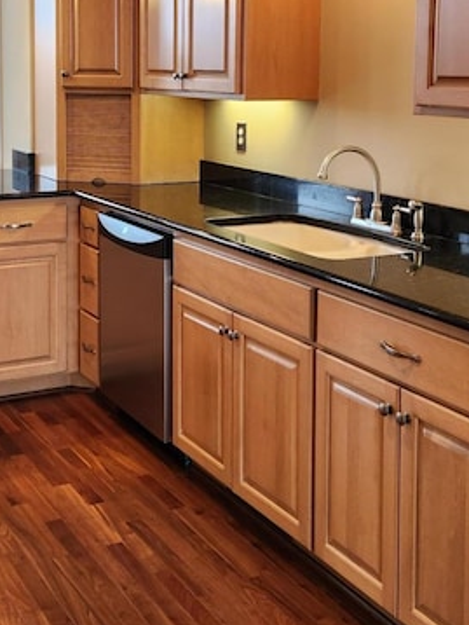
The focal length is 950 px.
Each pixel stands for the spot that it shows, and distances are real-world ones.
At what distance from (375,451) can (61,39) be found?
2.51 meters

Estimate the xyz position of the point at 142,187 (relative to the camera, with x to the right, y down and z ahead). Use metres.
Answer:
(-0.41, -0.55, 4.15)

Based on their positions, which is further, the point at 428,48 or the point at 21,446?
the point at 21,446

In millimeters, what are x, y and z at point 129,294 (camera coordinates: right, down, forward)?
(-395, -73, 3612)

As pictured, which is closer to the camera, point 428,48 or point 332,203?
point 428,48

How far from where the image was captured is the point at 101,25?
13.2 feet

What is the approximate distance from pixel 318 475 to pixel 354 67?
1460 mm

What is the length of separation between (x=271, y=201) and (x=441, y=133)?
97 centimetres

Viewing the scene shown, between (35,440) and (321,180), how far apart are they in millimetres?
1496

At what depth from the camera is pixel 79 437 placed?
3777mm

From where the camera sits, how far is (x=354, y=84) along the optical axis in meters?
3.34

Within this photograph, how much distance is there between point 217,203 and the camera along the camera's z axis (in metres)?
3.74

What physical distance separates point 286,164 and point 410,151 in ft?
2.44

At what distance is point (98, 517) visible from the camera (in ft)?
10.3

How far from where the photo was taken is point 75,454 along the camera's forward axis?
3616 millimetres

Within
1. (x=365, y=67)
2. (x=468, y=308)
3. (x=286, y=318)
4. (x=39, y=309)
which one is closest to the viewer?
(x=468, y=308)

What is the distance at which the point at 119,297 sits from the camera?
3.71 metres

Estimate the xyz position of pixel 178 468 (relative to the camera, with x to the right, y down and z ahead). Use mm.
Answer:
(-203, 538, 3517)

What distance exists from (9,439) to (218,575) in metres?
1.24

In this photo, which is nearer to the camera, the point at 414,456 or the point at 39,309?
the point at 414,456

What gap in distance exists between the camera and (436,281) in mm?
2435

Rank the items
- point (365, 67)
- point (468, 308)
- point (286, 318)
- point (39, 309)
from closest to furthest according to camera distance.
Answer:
1. point (468, 308)
2. point (286, 318)
3. point (365, 67)
4. point (39, 309)

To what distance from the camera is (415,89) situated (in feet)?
8.38
